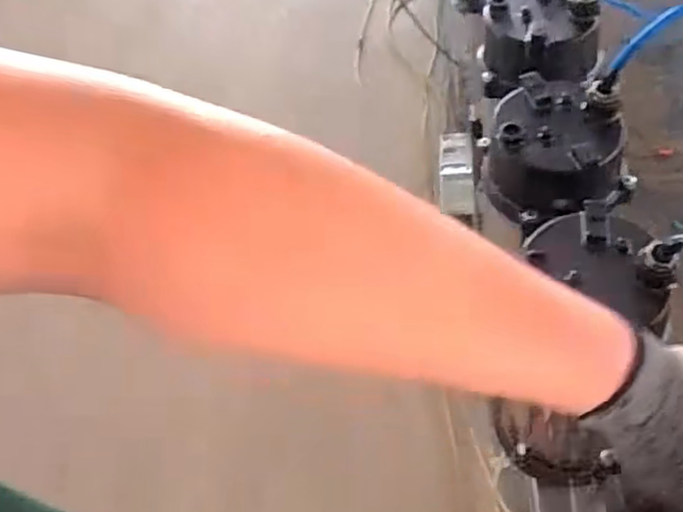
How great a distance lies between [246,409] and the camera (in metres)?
1.236

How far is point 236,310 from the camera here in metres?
0.307

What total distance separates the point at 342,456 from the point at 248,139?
3.354 ft

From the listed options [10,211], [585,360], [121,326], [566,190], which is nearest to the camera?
[10,211]

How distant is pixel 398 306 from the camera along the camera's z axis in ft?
1.004

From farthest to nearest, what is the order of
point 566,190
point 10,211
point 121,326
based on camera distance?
point 121,326, point 566,190, point 10,211

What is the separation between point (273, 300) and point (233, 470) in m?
1.008

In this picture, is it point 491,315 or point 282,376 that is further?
point 282,376

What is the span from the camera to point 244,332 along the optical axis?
315mm

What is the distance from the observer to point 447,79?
7.085ft

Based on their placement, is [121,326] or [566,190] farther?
[121,326]

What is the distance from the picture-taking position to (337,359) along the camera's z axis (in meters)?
0.322

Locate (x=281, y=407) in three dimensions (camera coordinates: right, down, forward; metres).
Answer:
(-0.099, 0.272, 1.235)

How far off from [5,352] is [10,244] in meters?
1.018

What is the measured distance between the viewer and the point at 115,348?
122.5cm

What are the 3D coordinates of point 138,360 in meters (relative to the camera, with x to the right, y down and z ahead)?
(-0.327, 0.182, 1.229)

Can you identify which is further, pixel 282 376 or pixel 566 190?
pixel 282 376

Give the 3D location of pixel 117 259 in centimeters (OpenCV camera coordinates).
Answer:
(-8.3, 0.3, 28.9)

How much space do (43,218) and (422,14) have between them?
215.5cm

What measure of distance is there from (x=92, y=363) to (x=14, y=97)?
101.9 cm

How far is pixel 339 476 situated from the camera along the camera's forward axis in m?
1.226

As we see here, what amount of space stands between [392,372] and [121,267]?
0.124m

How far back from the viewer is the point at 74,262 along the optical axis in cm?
28.5
